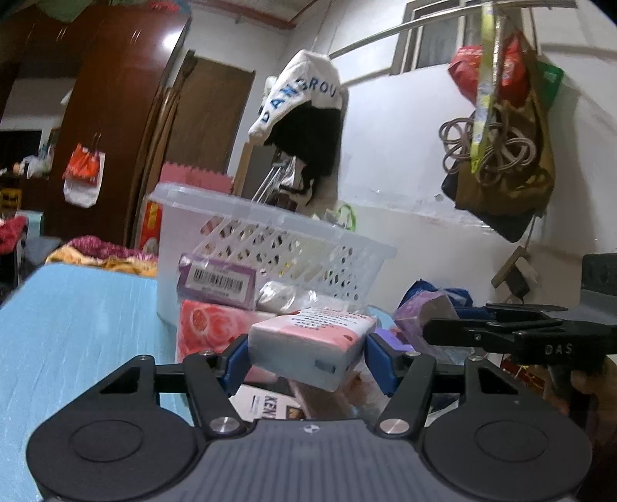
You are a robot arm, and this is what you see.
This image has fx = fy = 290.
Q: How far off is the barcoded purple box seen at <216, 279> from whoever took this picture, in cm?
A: 20.4 centimeters.
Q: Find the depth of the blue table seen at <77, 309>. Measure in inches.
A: 8.1 inches.
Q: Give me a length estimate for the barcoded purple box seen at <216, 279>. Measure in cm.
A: 5.9 centimeters.
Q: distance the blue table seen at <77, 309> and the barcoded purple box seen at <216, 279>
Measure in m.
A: 0.154 meters.
